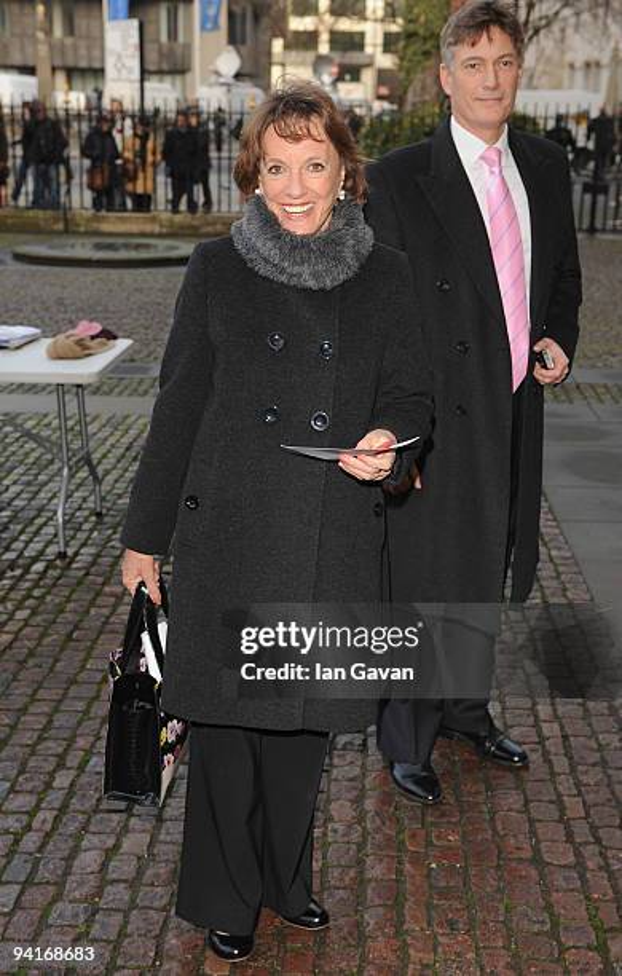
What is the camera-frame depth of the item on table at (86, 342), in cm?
542.4
